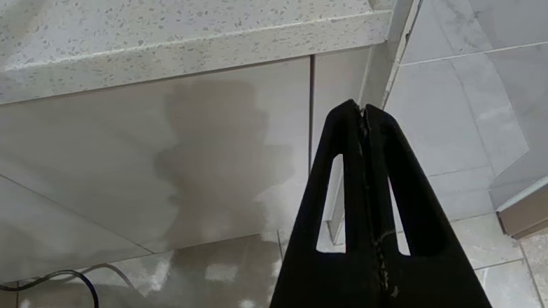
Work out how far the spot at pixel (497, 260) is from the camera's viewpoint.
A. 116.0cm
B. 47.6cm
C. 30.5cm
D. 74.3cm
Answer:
A
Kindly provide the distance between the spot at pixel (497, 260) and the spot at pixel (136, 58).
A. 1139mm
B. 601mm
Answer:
A
